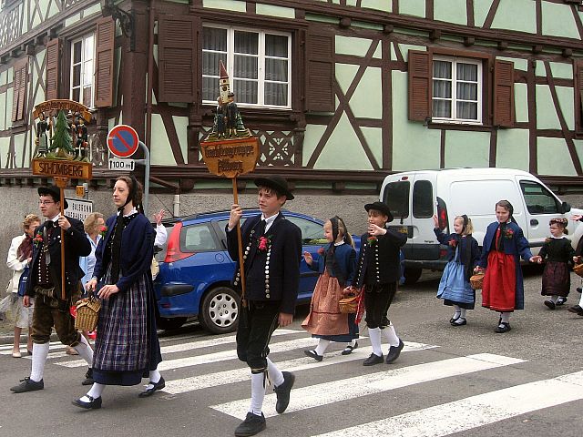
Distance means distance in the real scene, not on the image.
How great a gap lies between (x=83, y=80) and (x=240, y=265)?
11666mm

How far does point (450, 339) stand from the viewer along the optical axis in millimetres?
9164

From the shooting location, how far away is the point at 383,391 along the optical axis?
22.1 ft

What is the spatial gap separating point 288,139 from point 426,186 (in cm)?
333

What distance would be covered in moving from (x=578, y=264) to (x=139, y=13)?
28.9 ft

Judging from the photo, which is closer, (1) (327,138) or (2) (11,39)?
(1) (327,138)

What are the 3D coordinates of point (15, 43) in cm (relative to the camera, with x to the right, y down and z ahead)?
(-719, -456, 2044)

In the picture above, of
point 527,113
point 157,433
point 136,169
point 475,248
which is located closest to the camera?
point 157,433

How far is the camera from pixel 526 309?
1120 cm

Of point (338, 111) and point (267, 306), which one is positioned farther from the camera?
point (338, 111)

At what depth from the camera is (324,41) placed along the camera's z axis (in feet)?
52.0

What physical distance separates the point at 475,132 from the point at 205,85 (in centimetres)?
655

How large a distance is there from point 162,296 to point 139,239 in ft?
12.4

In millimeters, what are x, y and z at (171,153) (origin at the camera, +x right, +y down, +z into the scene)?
(-2215, -1204, 14531)

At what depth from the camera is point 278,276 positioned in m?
5.77

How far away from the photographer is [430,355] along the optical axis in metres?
8.24

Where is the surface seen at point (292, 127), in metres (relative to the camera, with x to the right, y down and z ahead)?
(0.03, -1.80, 15.63)

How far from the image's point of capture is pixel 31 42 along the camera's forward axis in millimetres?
19156

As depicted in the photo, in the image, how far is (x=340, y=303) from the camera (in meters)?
8.17

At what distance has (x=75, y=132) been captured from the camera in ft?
25.7

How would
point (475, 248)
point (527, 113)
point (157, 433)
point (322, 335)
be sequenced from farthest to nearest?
point (527, 113), point (475, 248), point (322, 335), point (157, 433)

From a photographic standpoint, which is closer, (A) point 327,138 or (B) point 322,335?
(B) point 322,335

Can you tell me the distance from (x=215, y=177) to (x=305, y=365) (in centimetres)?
751
